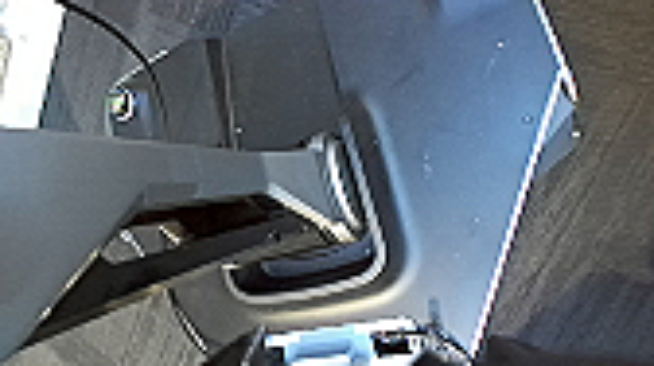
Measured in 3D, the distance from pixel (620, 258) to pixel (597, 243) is 4.7 cm.
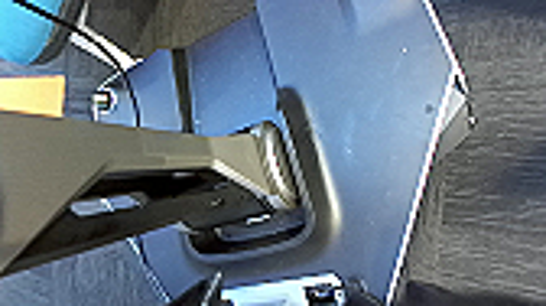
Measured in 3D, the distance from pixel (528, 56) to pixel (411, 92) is 34.1 cm.
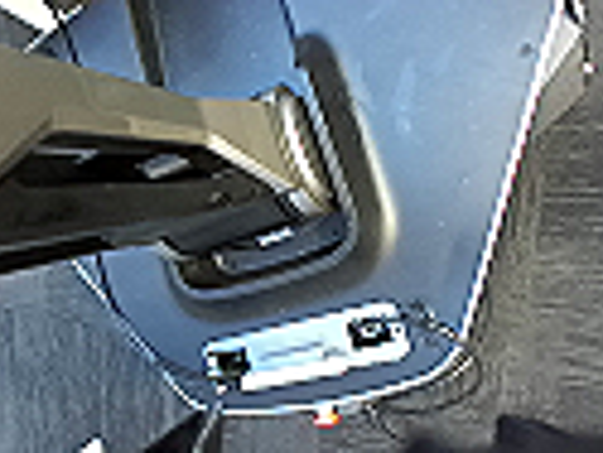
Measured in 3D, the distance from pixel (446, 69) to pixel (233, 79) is 24.5 cm.
